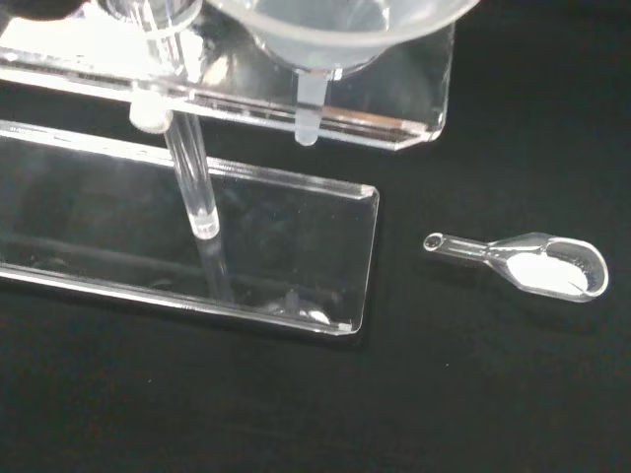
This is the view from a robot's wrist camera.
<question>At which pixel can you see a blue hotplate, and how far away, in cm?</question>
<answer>Blue hotplate not visible</answer>
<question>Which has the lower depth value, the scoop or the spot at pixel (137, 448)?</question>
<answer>spot at pixel (137, 448)</answer>
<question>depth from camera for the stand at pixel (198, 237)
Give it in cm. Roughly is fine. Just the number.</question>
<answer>36</answer>
